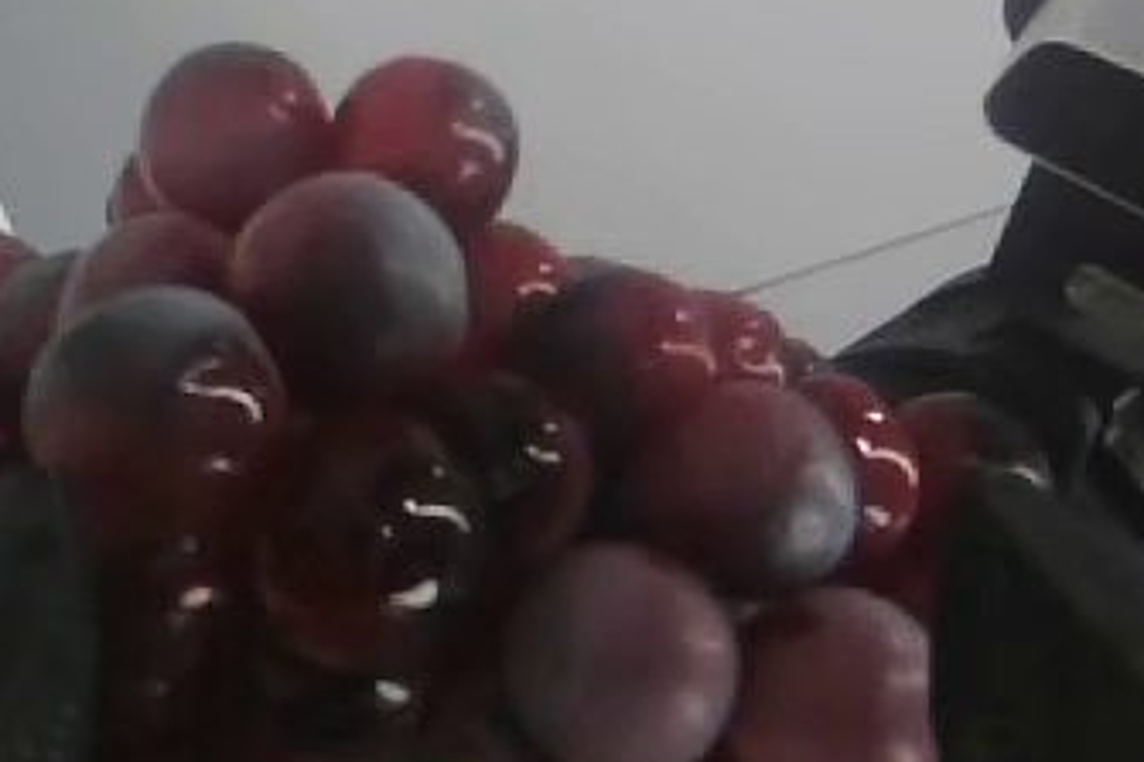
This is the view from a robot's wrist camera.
**How wide do my fingers need to spread to hold the grape seen at (616,664)?**
around 0.8 inches

**Depth to the grape seen at (616,664), please.**
around 5.4 inches

